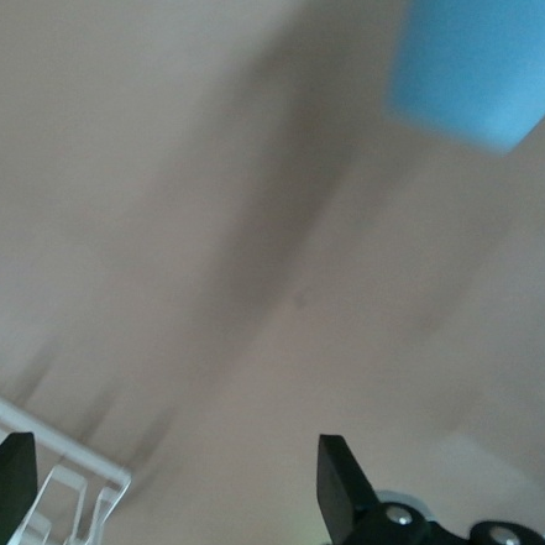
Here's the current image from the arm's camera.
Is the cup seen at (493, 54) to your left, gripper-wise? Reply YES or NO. NO
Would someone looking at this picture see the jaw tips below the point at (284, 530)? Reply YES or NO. NO
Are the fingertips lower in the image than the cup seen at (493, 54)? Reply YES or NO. YES
